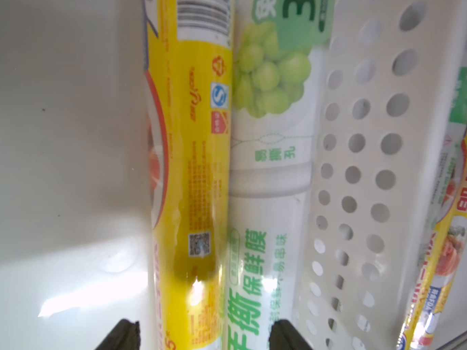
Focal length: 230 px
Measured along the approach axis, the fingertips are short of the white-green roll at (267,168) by forty-four millimetres.
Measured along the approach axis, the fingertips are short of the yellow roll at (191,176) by thirty millimetres.
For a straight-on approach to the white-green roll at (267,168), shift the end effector thirty millimetres to the right and fifty-one millimetres up.
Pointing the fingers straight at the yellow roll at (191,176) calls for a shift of six millimetres to the left and fifty-three millimetres up.
